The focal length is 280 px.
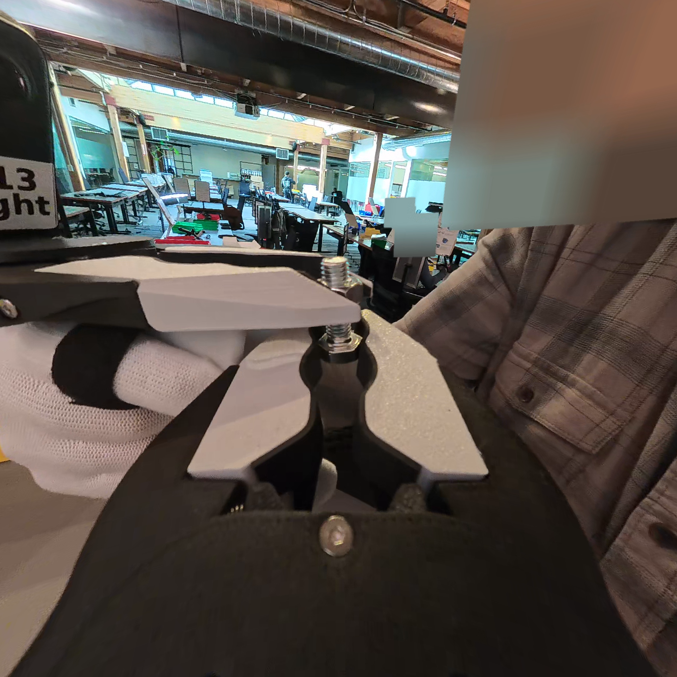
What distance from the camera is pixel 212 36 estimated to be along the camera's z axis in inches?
116.07

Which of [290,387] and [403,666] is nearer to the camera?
[403,666]

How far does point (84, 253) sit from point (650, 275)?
1.037 ft

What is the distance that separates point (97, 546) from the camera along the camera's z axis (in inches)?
2.01

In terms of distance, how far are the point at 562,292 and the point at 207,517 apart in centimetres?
28.3

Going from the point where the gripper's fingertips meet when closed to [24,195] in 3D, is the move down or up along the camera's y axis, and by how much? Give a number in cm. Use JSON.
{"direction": "up", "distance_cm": 5.2}

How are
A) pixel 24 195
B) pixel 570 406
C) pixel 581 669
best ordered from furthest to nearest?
pixel 570 406
pixel 24 195
pixel 581 669

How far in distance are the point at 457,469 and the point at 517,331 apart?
248 millimetres

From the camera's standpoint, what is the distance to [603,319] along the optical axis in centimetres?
20.5

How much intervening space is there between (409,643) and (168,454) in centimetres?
5.8

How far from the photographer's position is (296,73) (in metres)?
3.35

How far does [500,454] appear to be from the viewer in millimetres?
66

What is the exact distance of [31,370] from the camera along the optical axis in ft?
0.31

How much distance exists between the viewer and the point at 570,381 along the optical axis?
206 mm

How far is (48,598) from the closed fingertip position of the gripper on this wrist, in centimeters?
31.8

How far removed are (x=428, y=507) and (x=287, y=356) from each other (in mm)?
59

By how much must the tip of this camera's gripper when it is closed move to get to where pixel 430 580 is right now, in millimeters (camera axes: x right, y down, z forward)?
(14, 48, -99)

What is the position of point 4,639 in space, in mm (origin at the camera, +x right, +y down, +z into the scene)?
(-234, 211, 199)

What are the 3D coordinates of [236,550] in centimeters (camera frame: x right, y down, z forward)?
(-1.7, 3.5, 4.7)

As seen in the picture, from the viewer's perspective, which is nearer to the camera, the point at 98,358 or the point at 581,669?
the point at 581,669

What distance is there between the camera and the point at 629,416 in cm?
17.4

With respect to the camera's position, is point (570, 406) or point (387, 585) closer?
point (387, 585)

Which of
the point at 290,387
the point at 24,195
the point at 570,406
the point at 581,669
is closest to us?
the point at 581,669

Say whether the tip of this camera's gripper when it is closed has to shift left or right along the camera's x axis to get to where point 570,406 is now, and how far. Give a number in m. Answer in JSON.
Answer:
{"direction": "right", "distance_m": 0.164}

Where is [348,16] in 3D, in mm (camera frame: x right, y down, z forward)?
(112, -3474, 3064)

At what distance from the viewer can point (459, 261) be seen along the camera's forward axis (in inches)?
175.95

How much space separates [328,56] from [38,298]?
4.61m
